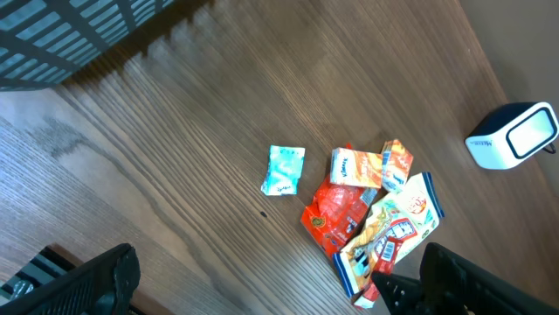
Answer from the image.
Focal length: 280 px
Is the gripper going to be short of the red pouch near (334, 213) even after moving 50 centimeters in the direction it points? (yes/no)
no
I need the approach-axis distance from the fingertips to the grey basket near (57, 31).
15.3 centimeters
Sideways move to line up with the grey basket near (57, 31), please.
left by 16.2 centimeters
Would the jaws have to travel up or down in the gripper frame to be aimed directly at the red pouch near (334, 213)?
down
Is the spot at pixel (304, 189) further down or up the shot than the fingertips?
up
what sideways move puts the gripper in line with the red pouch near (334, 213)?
right by 8.4 centimeters
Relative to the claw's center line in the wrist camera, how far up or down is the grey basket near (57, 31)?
up by 6.5 centimeters
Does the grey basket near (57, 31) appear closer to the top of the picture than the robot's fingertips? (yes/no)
yes
